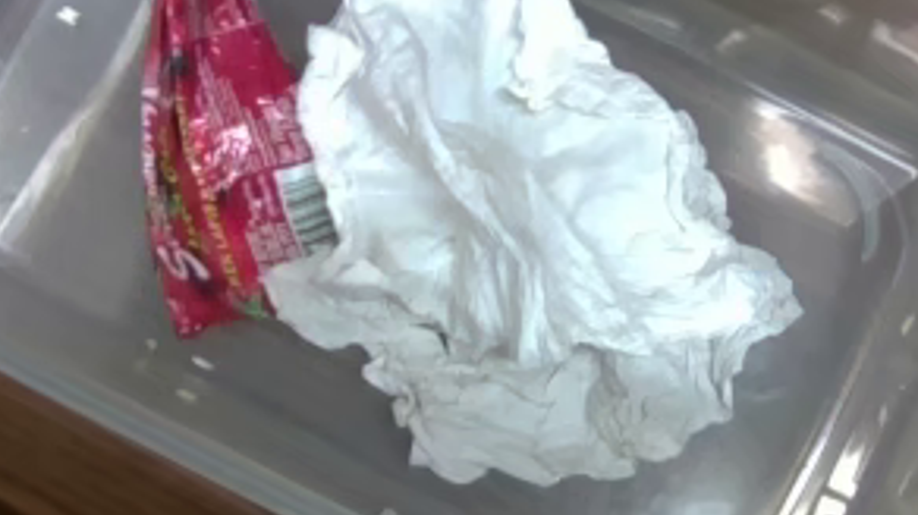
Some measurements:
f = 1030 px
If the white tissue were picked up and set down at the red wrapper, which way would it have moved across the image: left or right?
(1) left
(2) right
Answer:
1
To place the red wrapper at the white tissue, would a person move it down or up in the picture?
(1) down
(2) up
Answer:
1
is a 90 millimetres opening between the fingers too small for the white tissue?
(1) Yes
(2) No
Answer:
1
